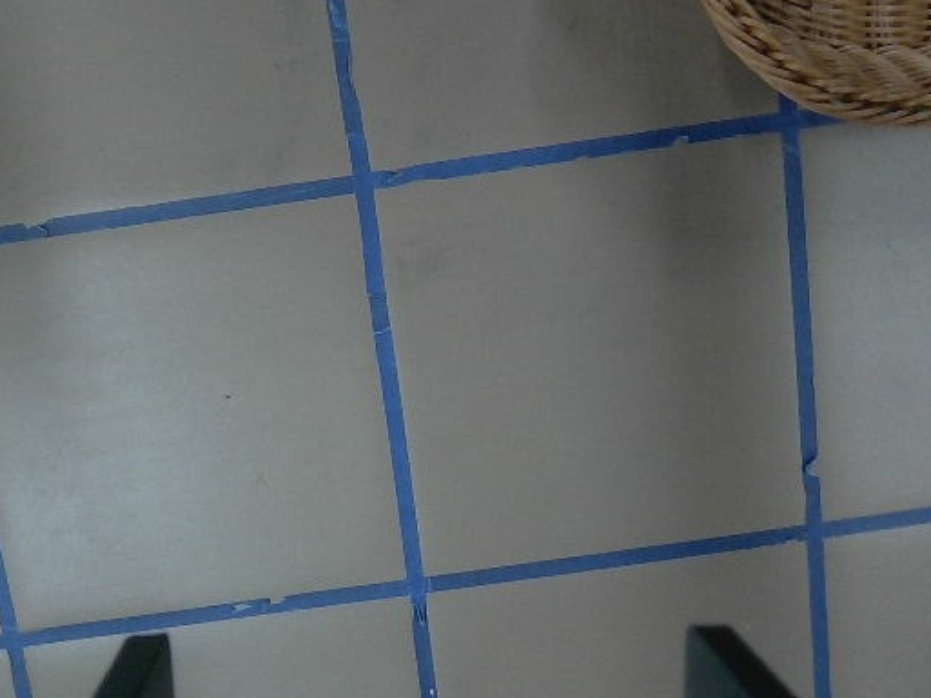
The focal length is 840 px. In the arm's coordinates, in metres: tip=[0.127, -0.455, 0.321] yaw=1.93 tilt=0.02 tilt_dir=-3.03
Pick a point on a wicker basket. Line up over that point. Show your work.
Wicker basket: at (819, 20)
Where the gripper would land: (383, 404)
Offset right in the image ≈ 0.230 m
Offset up in the image ≈ 0.202 m
Image right, in the arm's axes = (cos(yaw), sin(yaw)) = (cos(1.93), sin(1.93)) = (-0.352, 0.936)
Image up, in the arm's axes = (-sin(yaw), cos(yaw)) = (-0.936, -0.352)
Move = offset right × image right + offset up × image up = 0.230 × (-0.352, 0.936) + 0.202 × (-0.936, -0.352) = (-0.270, 0.144) m
New position = tip + move = (0.127, -0.455) + (-0.270, 0.144) = (-0.143, -0.311) m
Distance to move = √((-0.270)² + 0.144²) = 0.306 m
Already lined up (within 0.02 m)? 0.306 ≥ 0.02, so no
